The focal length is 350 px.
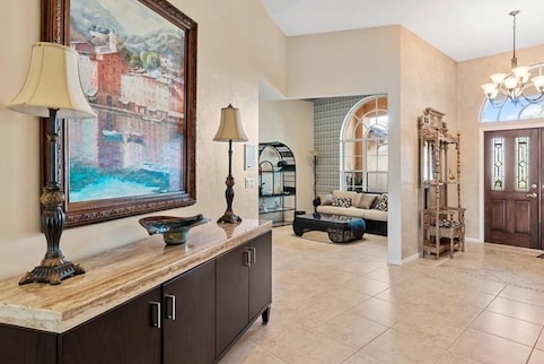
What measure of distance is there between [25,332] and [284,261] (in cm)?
405

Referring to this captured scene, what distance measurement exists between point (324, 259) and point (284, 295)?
165cm

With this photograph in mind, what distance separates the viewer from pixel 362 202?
7.86m

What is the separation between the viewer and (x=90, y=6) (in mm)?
2004

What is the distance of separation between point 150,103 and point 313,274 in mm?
3006

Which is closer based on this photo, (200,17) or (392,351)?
(392,351)

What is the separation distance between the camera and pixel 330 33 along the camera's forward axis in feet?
16.8

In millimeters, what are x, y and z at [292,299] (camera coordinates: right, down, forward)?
(233, 1218, 3654)

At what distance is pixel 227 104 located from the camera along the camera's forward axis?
3532 mm

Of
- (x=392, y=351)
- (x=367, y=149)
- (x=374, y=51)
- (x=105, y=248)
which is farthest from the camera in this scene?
(x=367, y=149)

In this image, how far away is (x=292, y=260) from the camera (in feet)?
17.2

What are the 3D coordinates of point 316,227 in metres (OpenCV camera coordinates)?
(0.89, 0.89, 6.73)

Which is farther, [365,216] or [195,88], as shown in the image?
[365,216]

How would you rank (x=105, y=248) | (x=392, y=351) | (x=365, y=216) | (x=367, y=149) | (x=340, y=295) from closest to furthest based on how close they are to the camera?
(x=105, y=248) → (x=392, y=351) → (x=340, y=295) → (x=365, y=216) → (x=367, y=149)

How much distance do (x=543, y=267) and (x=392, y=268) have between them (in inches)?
82.9

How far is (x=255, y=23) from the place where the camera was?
13.8 feet

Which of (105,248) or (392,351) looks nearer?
(105,248)

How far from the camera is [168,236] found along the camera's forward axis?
220 centimetres

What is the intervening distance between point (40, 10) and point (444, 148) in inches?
221

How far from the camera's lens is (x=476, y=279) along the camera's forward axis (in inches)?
160

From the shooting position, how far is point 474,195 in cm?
603

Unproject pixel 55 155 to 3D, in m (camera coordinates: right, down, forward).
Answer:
(-0.94, -0.12, 1.63)

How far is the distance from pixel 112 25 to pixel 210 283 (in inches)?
65.0
